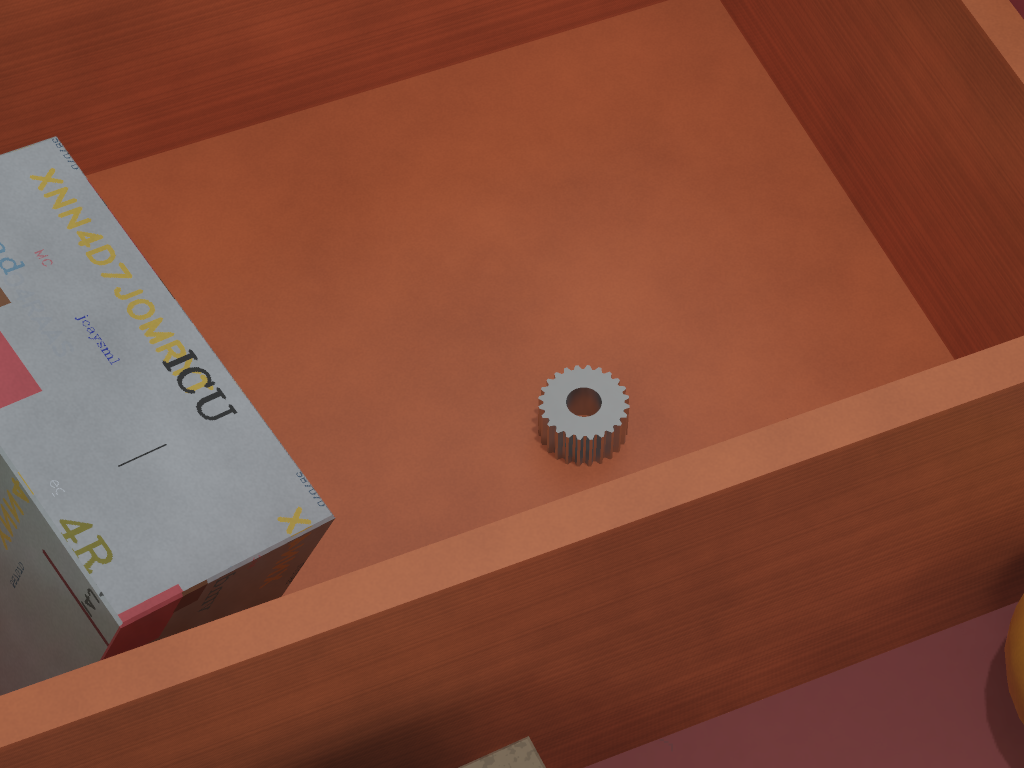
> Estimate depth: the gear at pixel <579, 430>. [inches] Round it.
24
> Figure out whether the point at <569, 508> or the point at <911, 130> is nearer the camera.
point at <569, 508>
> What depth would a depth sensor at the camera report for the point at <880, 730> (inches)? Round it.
23
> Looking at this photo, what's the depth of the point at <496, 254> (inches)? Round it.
27
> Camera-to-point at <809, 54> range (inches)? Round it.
27
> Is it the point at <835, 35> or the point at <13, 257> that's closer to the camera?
point at <13, 257>
